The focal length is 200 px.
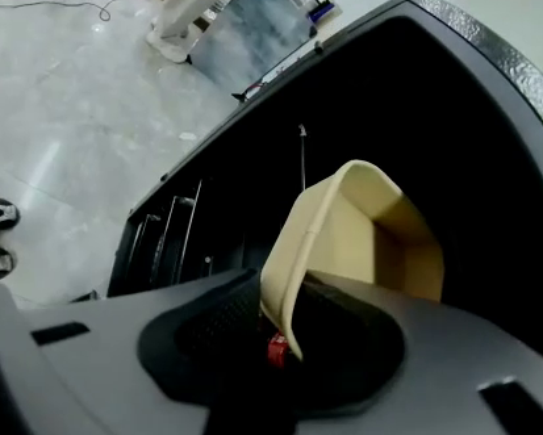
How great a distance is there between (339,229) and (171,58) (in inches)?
59.05

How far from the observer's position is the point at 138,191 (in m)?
0.817

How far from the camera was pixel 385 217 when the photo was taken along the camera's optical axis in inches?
5.63

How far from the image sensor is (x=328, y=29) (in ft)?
2.679

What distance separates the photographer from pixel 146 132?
2.826ft

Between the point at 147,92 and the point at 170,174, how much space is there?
2.964 ft

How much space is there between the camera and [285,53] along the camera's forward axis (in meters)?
0.981

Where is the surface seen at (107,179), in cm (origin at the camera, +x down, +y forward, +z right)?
(-13.4, 71.3, -71.7)

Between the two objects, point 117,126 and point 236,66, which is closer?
point 117,126

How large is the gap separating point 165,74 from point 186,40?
1.189 feet

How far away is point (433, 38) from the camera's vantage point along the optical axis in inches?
2.67

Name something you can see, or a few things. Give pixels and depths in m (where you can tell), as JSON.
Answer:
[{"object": "beige plastic container", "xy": [366, 235], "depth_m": 0.145}, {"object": "black fridge", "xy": [489, 176]}]

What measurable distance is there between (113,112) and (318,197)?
112.7cm

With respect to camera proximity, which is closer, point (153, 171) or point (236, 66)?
point (153, 171)

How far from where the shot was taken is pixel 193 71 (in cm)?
110.9

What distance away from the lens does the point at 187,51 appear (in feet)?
3.314

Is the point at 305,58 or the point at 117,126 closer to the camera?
the point at 305,58

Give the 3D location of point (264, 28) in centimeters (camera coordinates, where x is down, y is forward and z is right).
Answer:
(-110.4, 83.9, -5.1)
